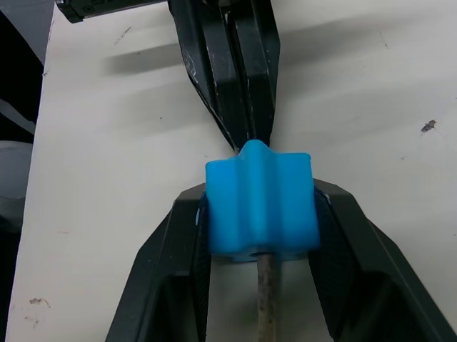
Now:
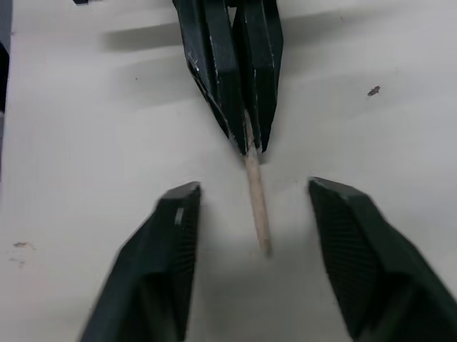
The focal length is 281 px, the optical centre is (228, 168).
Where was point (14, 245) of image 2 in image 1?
[30, 301]
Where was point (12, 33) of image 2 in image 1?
[44, 74]
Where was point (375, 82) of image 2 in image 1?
[428, 115]
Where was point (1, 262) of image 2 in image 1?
[16, 321]
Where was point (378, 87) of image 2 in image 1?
[434, 122]
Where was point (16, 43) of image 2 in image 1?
[46, 84]
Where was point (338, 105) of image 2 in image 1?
[385, 143]
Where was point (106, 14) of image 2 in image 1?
[132, 50]
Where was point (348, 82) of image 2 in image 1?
[396, 116]
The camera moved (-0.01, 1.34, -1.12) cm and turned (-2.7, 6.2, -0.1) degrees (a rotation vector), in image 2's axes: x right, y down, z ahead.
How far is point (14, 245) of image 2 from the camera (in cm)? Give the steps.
In image 1: (30, 301)
Lens distortion: small
Without the rotation = (30, 301) rotated by (2.7, -6.2, 0.1) degrees = (-14, 296)
Disparity in y = 296 - 245 = 51 px
Pixels from centre = 296 - 168 = 128 px
Depth = (focal length · move down - pixels from centre · move ahead) / disparity = (281 · 1.34 - 128 · (-1.12)) / 51 = (376.54 - (-143.36)) / 51 = 519.9 / 51 = 10.2 cm
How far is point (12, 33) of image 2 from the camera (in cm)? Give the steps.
In image 1: (44, 74)
Lens distortion: small
Without the rotation = (44, 74) rotated by (2.7, -6.2, 0.1) degrees = (-7, 50)
Disparity in x = -7 - 12 = -19 px
Pixels from centre = -7 - 228 = -235 px
Depth = (focal length · move right - pixels from centre · move ahead) / disparity = (281 · (-0.01) - (-235) · (-1.12)) / (-19) = (-2.81 - 263.2) / (-19) = -266.01 / (-19) = 14.0 cm
